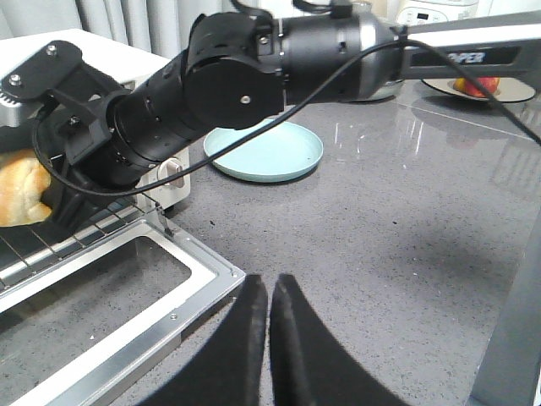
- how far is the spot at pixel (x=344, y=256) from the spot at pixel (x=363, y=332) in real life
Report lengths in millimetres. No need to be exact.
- They're about 110 mm apart.
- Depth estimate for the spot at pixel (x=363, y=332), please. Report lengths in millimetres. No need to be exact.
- I'd estimate 415 mm.
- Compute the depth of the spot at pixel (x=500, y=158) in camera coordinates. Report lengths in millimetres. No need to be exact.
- Its depth is about 731 mm.
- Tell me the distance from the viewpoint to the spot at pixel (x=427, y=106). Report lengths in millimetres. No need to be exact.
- About 925 mm.
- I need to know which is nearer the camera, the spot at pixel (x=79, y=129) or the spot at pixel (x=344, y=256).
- Closer: the spot at pixel (x=79, y=129)
